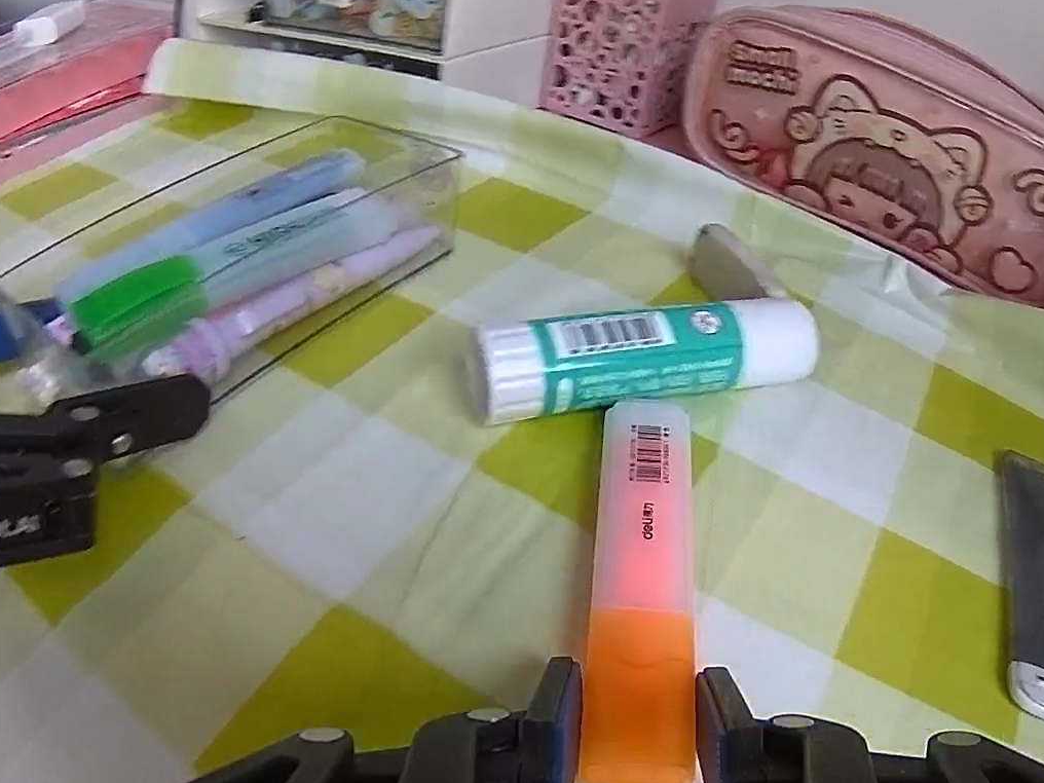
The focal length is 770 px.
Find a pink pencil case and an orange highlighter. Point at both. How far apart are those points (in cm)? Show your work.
Pink pencil case: pixel (851, 113), depth ~ 31.6 cm
Orange highlighter: pixel (639, 637), depth ~ 14.7 cm
Difference across the image ~ 23.2 cm
Depth difference = 31.6 - 14.7 = 16.9 cm
Total distance = sqrt(difference across the image**2 + depth difference**2) = sqrt(23.2**2 + 16.9**2) = 28.7 cm
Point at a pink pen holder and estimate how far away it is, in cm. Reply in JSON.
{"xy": [623, 30], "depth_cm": 36.2}
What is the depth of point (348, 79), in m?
0.32
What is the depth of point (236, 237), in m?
0.22
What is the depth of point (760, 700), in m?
0.18
